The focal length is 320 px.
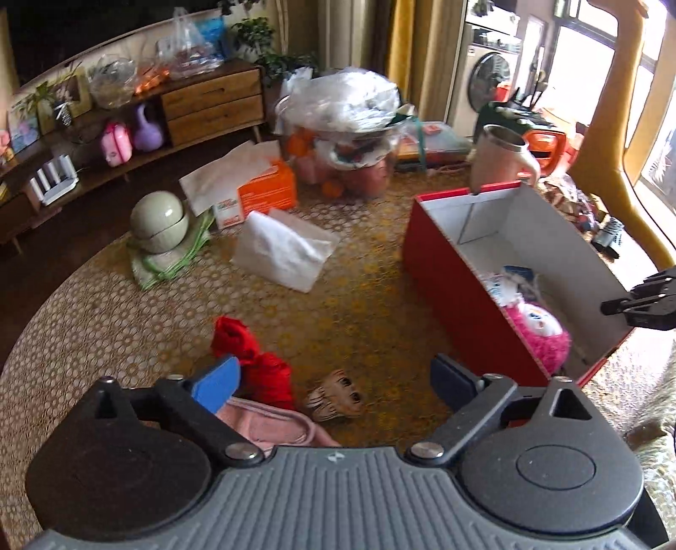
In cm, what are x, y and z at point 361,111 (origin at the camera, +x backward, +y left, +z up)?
(-36.9, -3.5, 22.1)

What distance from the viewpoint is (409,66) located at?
138.7cm

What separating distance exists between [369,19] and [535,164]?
140.3cm

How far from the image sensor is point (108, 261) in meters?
0.43

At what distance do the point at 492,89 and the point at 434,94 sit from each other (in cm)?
60.2

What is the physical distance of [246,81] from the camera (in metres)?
1.28

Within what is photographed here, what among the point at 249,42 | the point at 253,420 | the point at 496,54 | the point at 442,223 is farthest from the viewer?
the point at 496,54

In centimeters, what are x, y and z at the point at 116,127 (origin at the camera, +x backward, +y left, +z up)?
(-112.4, 105.6, 74.8)

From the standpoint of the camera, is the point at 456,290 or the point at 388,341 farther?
the point at 388,341

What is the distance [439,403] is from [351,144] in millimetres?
384

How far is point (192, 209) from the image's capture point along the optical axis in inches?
16.34

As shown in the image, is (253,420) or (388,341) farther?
(388,341)

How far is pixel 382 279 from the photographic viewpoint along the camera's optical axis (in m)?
0.41

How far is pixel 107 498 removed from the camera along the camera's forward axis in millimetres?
36

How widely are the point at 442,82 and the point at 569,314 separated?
5.190 feet

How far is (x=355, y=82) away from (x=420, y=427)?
0.43 metres

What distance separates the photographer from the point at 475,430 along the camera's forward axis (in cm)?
6.5

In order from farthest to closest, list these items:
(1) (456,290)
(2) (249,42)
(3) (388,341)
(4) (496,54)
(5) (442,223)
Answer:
(4) (496,54) → (2) (249,42) → (5) (442,223) → (3) (388,341) → (1) (456,290)

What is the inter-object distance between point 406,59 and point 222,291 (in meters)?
1.62

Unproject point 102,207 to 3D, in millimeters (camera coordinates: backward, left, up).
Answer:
(-1275, 1192, 380)

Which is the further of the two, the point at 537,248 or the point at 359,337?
the point at 537,248

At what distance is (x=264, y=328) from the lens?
1.196 feet

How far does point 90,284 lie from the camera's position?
39.6cm
